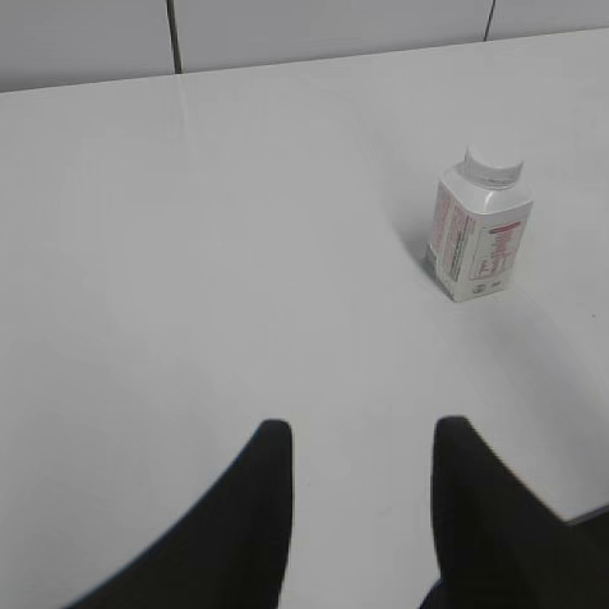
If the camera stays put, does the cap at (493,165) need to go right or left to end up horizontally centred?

left

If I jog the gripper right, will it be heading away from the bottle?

No.

